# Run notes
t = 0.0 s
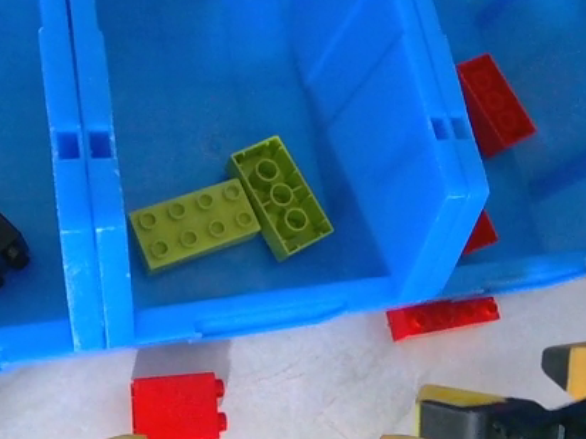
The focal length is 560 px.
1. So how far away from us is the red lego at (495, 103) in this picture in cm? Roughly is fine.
39 cm.
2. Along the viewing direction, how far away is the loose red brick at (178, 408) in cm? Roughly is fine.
25 cm.
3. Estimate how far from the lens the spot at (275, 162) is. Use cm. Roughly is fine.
32 cm.
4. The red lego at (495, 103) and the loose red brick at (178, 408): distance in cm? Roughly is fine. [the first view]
28 cm.
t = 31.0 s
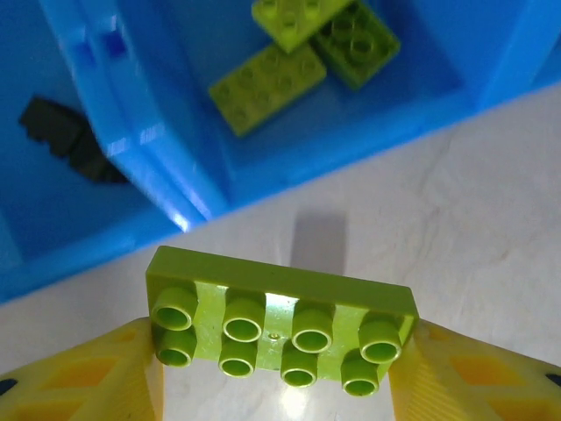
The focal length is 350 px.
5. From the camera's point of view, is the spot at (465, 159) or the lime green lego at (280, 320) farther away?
The spot at (465, 159).
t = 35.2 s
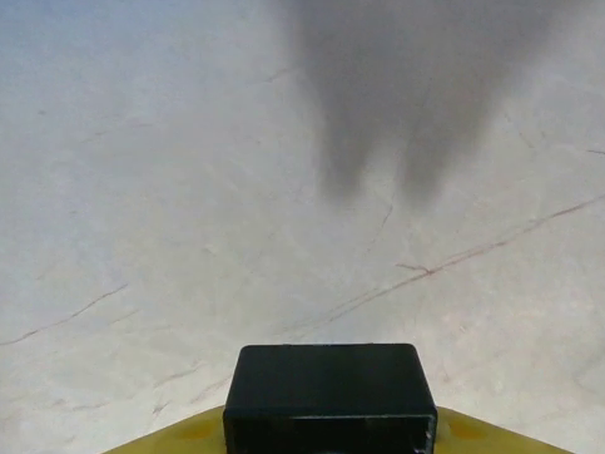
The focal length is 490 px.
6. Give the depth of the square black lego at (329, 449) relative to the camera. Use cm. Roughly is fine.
7 cm.
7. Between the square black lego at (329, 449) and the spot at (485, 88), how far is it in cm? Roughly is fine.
8 cm.
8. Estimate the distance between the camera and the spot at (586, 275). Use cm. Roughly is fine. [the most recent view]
11 cm.
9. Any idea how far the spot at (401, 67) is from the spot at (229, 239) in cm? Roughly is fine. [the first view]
12 cm.
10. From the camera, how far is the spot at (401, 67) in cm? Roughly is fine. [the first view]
26 cm.
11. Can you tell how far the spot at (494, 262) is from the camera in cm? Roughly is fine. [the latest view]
11 cm.
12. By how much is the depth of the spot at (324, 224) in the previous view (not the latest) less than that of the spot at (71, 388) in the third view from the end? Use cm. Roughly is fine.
4 cm.
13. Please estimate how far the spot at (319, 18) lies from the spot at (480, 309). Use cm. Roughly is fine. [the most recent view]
7 cm.
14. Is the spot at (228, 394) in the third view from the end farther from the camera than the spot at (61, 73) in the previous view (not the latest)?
Yep.
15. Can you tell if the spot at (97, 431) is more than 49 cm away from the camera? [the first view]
Nope.
